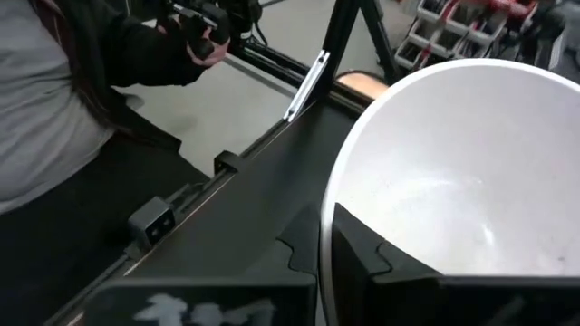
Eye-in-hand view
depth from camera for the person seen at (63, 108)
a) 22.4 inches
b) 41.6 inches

a

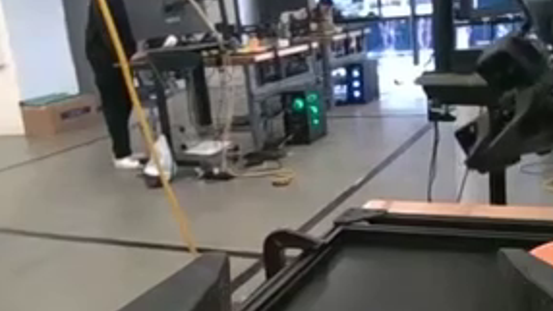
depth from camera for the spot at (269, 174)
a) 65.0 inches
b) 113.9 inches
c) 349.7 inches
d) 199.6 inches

d

